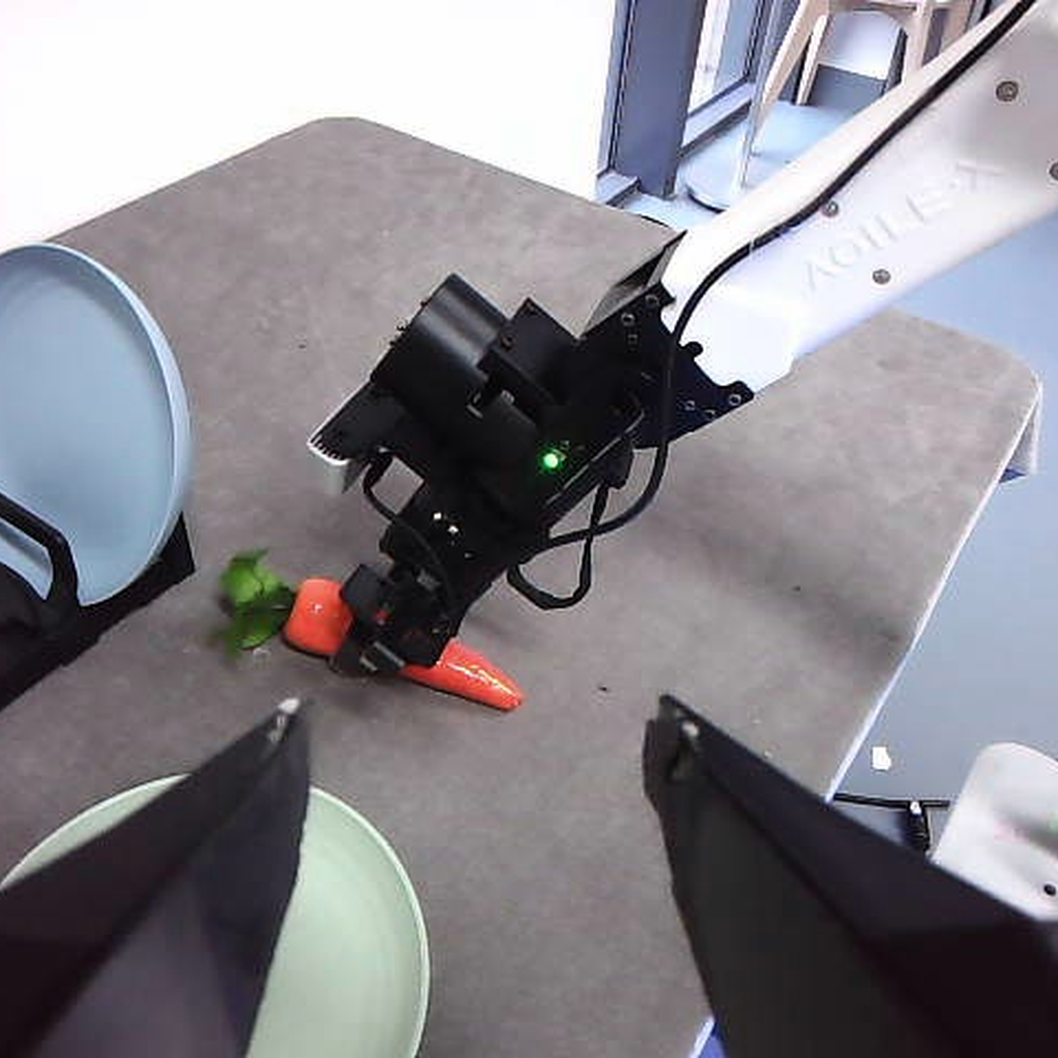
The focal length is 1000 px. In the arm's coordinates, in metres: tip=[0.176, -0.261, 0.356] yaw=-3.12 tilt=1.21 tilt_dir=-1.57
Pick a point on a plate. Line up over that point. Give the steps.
Plate: pixel (358, 929)
Going straight down, the gripper lands: below the image
Offset right in the image: about -0.045 m
Offset up in the image: about 0.146 m
Image right, in the arm's axes = (cos(yaw), sin(yaw)) = (cos(-3.12), sin(-3.12)) = (-1.000, -0.022)
Image up, in the arm's axes = (-sin(yaw), cos(yaw)) = (0.022, -1.000)
Move = offset right * image right + offset up * image up = -0.045 * (-1.000, -0.022) + 0.146 * (0.022, -1.000) = (0.048, -0.145) m
New position = tip + move = (0.176, -0.261) + (0.048, -0.145) = (0.224, -0.406) m
Distance to move = sqrt(0.048^2 + (-0.145)^2) = 0.153 m
Lined up to begin with (within 0.02 m)? 0.153 >= 0.02, so no
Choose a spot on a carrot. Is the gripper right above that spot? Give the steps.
Carrot: pixel (474, 677)
Going straight down, the gripper lands: below the image
Offset right in the image: about 0.008 m
Offset up in the image: about 0.279 m
Image right, in the arm's axes = (cos(yaw), sin(yaw)) = (cos(-3.12), sin(-3.12)) = (-1.000, -0.022)
Image up, in the arm's axes = (-sin(yaw), cos(yaw)) = (0.022, -1.000)
Move = offset right * image right + offset up * image up = 0.008 * (-1.000, -0.022) + 0.279 * (0.022, -1.000) = (-0.002, -0.279) m
New position = tip + move = (0.176, -0.261) + (-0.002, -0.279) = (0.174, -0.540) m
Distance to move = sqrt((-0.002)^2 + (-0.279)^2) = 0.279 m
Lined up (within 0.02 m)? 0.279 >= 0.02, so no
